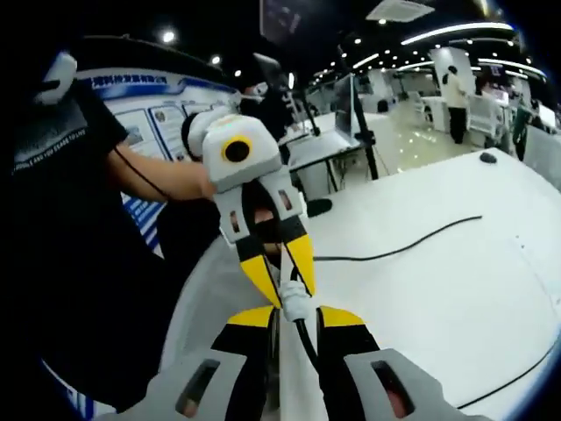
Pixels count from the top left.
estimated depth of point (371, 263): 36.2 cm
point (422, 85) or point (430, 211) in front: point (430, 211)
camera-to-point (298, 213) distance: 16.8 cm
